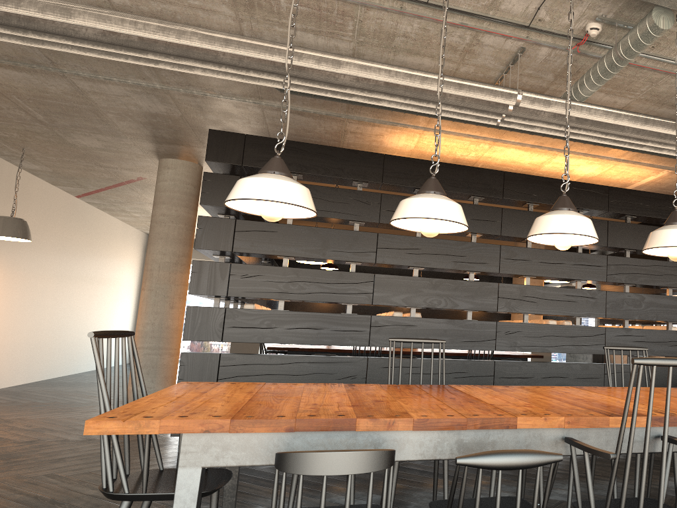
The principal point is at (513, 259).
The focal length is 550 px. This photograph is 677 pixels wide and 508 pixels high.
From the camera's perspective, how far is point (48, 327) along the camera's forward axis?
29.5ft

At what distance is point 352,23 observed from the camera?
3.69m

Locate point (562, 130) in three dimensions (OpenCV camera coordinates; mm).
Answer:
(401, -1056, 4509)

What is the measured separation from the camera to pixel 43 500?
3223 mm

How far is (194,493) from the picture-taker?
65.3 inches

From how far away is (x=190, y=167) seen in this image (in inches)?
279

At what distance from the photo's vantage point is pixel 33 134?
628 centimetres

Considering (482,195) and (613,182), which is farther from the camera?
(613,182)

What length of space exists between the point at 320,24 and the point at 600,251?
19.7 ft

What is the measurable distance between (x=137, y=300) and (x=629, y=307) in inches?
496

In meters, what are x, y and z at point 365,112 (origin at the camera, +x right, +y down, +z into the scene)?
(-1.39, -1.39, 5.20)

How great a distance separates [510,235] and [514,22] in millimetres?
2425

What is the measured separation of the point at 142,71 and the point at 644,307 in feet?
17.0

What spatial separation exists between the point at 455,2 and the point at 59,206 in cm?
902

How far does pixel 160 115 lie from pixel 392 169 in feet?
8.07

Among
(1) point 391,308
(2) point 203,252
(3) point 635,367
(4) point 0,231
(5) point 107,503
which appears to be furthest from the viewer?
(1) point 391,308

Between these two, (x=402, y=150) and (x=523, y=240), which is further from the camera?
(x=402, y=150)

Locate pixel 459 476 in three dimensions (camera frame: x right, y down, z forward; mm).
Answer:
(-396, 1640, 4159)

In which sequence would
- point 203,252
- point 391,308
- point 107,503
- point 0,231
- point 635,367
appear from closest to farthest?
point 635,367 → point 107,503 → point 203,252 → point 0,231 → point 391,308

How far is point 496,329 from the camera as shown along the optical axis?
5.46m

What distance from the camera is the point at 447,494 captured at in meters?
2.99

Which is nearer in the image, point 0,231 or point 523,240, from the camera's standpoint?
point 523,240

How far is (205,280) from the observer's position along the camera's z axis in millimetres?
4671
